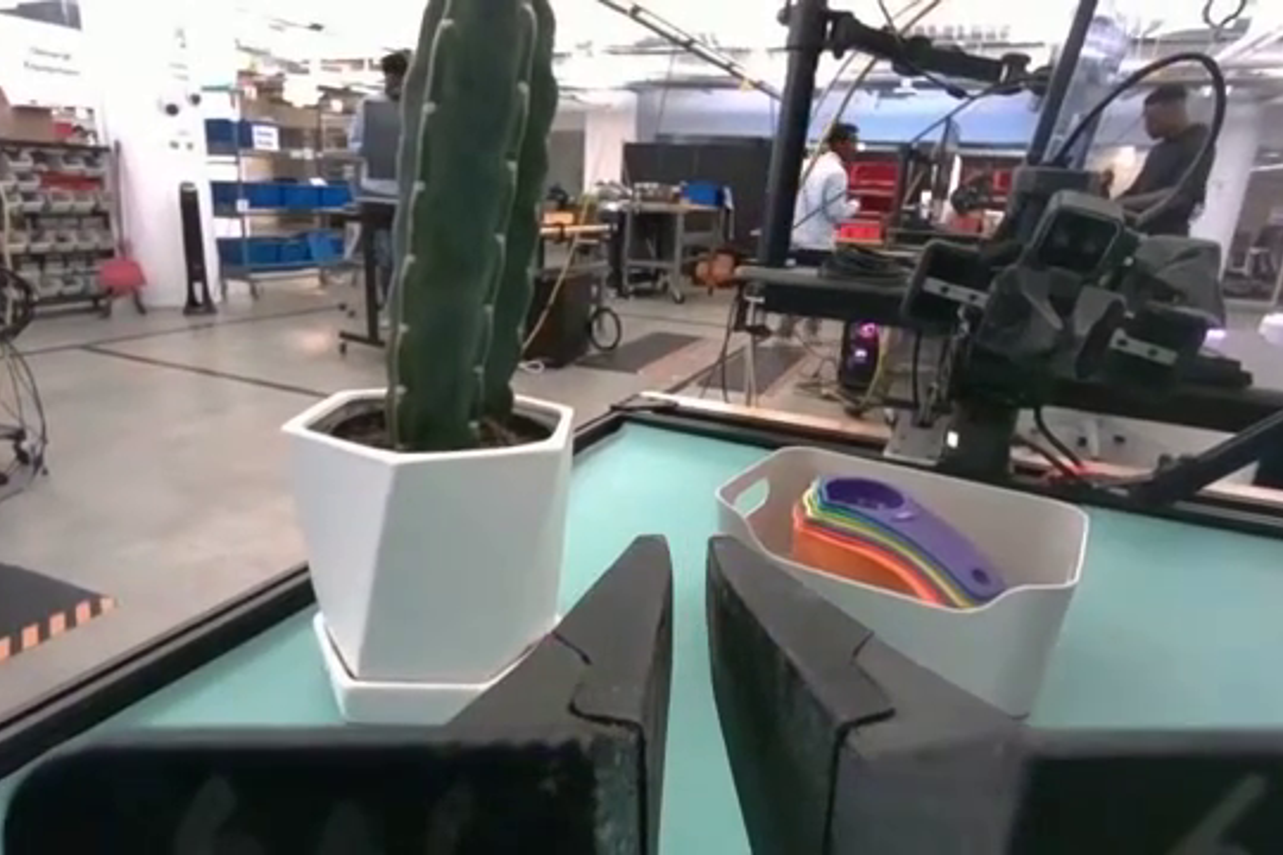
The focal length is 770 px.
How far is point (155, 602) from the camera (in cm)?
204.5
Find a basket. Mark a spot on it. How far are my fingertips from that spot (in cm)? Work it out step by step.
Where the fingertips would meet: pixel (691, 570), depth ≈ 11.0 cm
Basket: pixel (984, 644), depth ≈ 38.6 cm
Forward = object depth - fingertip depth = 38.6 - 11.0 = 27.6 cm
Right of the fingertips ≈ 17.4 cm
Down from the fingertips ≈ 8.6 cm
Distance = √(forward² + right² + down²) = √(27.6² + 17.4² + 8.6²) = 33.7 cm
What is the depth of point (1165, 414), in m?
0.93
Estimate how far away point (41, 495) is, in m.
2.64
